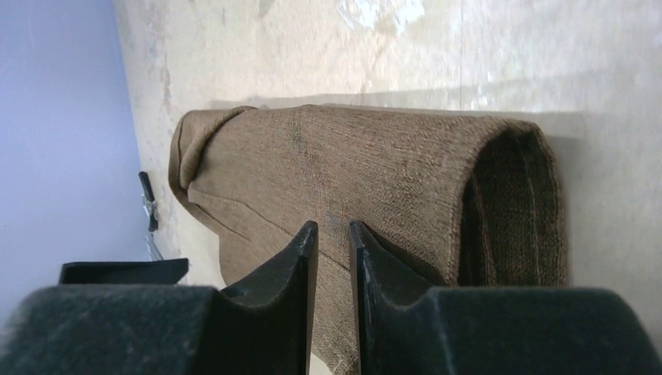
Input: Estimate how far from the lens pixel <421, 158> is.
Output: 10.6 cm
Input: Estimate how far from the lens pixel <55, 135> is.
Output: 58.9 cm
Input: Estimate how far from the lens pixel <617, 60> is.
Output: 7.5 cm
Input: Estimate how far from the lens pixel <547, 119> is.
Output: 8.8 cm
Input: Estimate how far from the lens pixel <255, 50> is.
Output: 20.4 cm
Input: Estimate how far from the lens pixel <49, 189> is.
Output: 60.3 cm
Input: Between pixel <55, 135> and pixel <547, 119>, how far is it?
Output: 74.9 cm
